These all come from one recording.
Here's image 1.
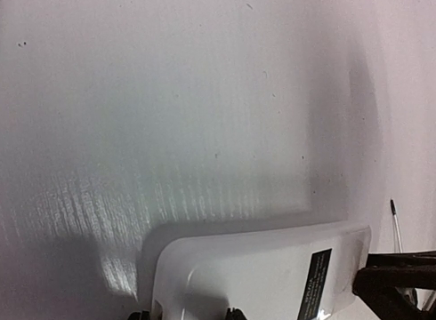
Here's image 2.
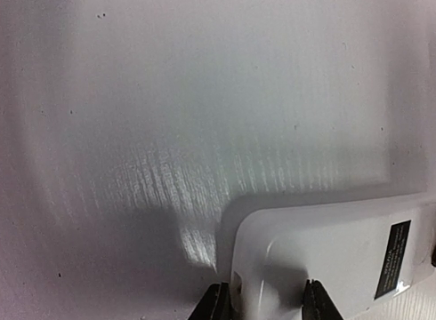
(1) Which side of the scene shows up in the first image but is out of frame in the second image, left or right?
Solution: Right.
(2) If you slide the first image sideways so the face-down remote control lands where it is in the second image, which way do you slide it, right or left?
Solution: Right.
